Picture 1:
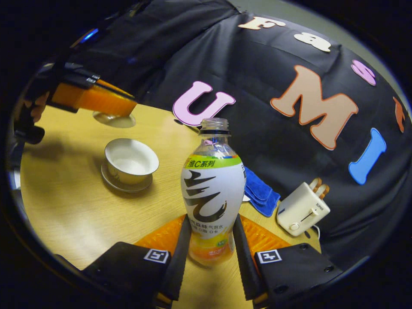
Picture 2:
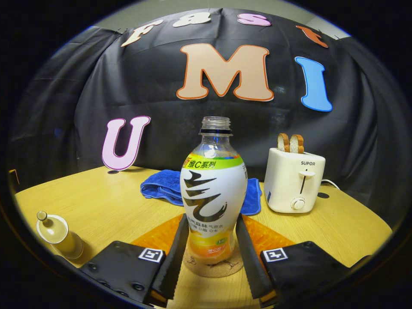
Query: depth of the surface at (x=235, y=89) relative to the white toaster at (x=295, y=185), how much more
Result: Something like 0.208 m.
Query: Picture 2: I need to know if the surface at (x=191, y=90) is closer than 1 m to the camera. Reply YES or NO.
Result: YES.
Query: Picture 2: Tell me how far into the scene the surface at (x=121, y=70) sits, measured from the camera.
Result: I'd estimate 0.511 m.
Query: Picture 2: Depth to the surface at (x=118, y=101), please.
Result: It's roughly 0.556 m from the lens.
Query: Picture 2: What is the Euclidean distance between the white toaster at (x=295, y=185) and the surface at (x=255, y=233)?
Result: approx 0.222 m
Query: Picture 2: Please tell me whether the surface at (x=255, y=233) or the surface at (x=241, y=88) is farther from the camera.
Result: The surface at (x=241, y=88) is the more distant one.
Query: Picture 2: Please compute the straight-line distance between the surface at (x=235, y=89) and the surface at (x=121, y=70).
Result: About 0.635 m, straight-line.
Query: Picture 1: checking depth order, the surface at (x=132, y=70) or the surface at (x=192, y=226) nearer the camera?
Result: That's the surface at (x=192, y=226).
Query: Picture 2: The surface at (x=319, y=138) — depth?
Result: The surface at (x=319, y=138) sits about 0.400 m away.
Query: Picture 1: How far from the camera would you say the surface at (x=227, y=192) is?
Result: I'd estimate 0.094 m.
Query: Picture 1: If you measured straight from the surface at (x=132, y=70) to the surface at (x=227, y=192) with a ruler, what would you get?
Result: That's roughly 1.048 m.
